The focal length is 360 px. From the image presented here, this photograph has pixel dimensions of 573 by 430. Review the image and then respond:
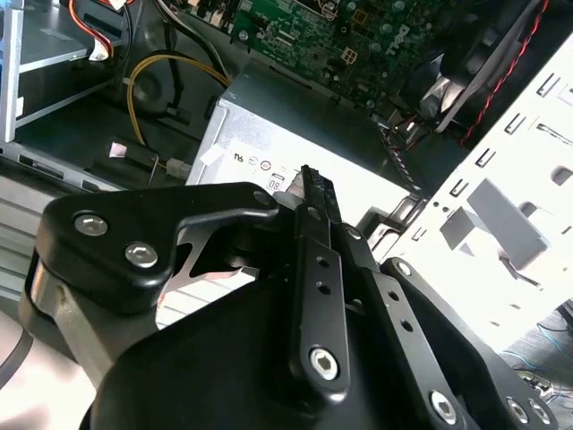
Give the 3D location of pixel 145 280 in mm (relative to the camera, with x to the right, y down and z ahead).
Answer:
(-27, 13, 69)

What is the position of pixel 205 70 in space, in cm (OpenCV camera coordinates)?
(-7.0, -12.3, 30.7)

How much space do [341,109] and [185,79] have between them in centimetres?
15.2

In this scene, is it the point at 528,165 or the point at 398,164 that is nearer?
the point at 398,164

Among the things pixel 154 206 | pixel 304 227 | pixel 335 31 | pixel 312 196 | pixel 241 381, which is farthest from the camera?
pixel 335 31

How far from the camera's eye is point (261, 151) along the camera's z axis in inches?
8.48

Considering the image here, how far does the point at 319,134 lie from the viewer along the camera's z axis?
0.232m

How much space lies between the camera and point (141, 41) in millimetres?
322

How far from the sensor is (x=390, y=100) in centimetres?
32.1

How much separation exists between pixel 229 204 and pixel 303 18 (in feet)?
0.842

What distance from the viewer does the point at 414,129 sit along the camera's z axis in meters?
0.302

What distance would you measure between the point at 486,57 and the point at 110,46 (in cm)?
26.7

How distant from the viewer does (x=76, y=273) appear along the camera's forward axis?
0.228 feet

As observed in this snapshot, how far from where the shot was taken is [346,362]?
0.218 feet

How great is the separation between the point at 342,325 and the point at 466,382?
4.0 cm

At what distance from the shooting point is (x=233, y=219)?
10.3cm

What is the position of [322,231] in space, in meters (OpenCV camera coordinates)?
(0.012, 0.006, 0.115)

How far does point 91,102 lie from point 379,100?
10.52 inches

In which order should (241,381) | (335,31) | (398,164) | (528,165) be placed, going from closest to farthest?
(241,381) < (398,164) < (335,31) < (528,165)

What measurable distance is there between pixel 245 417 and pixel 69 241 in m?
0.047

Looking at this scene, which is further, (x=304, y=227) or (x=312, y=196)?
(x=312, y=196)

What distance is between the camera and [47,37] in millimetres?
250
